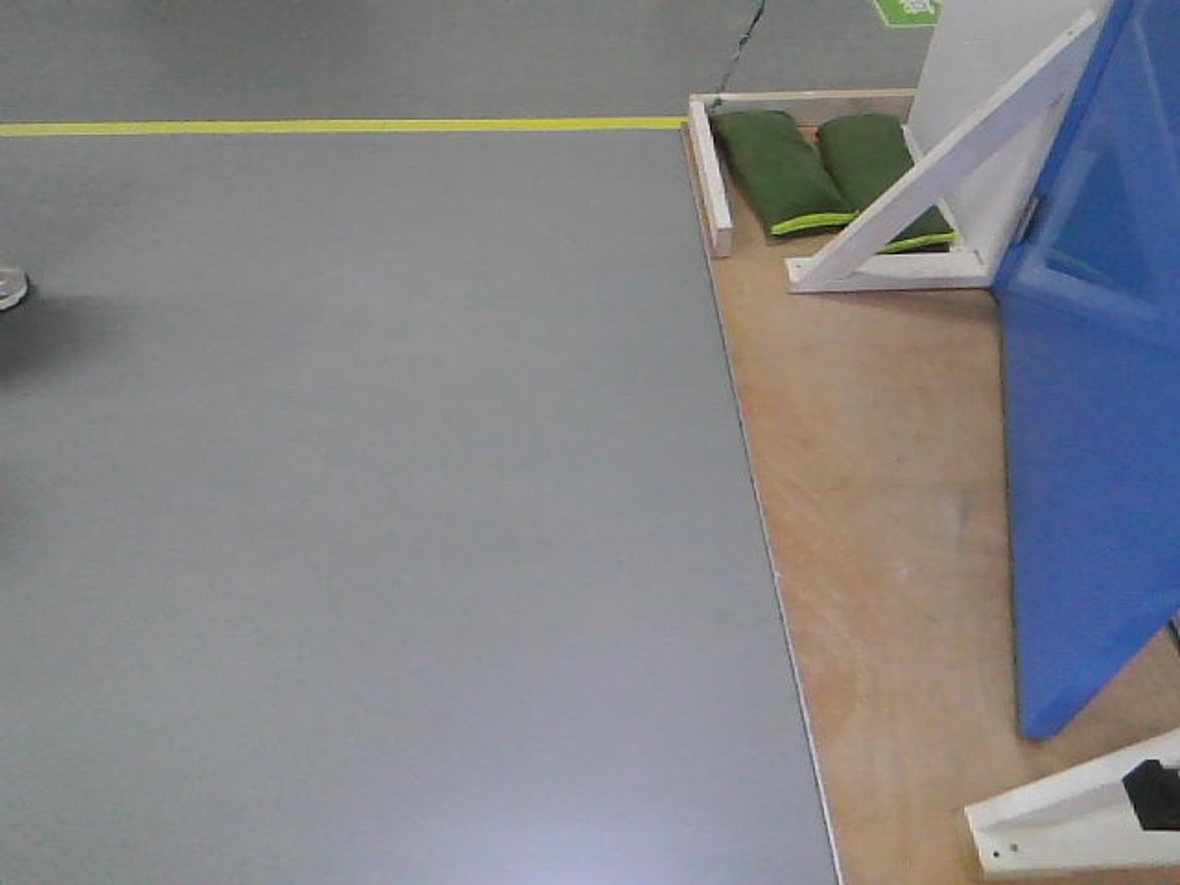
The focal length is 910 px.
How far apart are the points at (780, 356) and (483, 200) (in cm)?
83.0
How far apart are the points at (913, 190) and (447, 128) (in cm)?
123.4
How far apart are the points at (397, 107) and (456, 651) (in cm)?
156.8
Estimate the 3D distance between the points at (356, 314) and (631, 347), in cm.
57.9
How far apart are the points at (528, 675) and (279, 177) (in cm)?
147.2
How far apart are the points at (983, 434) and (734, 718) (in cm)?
74.2
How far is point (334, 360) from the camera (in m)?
1.82
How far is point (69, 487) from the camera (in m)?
1.63
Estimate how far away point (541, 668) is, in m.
1.38
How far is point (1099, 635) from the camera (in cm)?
109.5
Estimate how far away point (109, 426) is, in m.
1.73
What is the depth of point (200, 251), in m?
2.05
